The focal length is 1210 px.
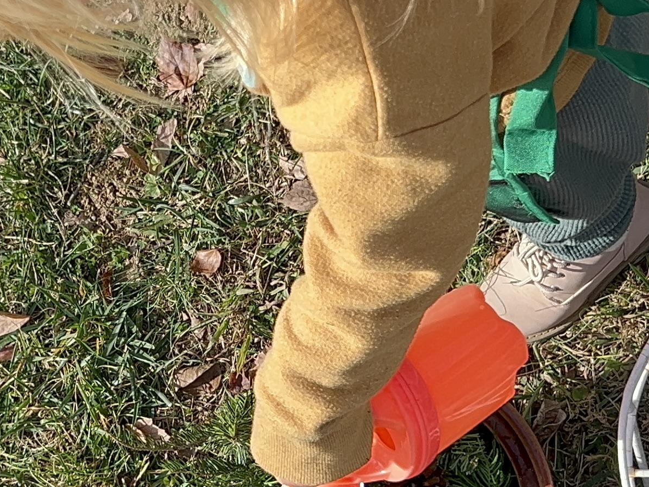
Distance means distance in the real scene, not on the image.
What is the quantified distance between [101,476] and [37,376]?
29cm

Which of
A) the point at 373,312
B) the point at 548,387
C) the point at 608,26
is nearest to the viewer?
the point at 373,312

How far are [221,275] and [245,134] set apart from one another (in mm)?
345

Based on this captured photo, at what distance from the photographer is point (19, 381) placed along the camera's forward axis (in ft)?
9.27

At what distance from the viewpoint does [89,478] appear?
2754 mm

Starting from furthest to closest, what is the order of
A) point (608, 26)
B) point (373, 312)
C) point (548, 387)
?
point (548, 387) > point (608, 26) > point (373, 312)

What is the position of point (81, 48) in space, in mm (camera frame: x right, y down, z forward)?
(-294, -233, 1454)

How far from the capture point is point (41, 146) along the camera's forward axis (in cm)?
296

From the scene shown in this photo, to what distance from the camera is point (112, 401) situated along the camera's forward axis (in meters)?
2.79

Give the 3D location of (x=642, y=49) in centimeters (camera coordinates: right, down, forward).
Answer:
(53, -32, 215)

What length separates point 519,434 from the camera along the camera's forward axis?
7.51ft

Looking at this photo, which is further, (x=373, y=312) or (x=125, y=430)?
(x=125, y=430)

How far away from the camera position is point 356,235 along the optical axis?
1.45 metres

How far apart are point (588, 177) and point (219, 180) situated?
104 centimetres

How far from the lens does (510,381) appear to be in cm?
201

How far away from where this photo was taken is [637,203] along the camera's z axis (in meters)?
2.60

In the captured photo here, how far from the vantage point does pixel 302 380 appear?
5.33 ft

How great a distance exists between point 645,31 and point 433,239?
844 mm

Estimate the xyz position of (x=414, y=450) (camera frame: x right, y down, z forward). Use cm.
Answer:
(14, 33, 191)

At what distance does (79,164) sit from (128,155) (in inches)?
4.9

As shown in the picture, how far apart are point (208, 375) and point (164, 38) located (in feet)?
3.82

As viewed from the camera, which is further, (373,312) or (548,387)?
(548,387)

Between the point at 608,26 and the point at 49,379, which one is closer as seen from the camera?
the point at 608,26
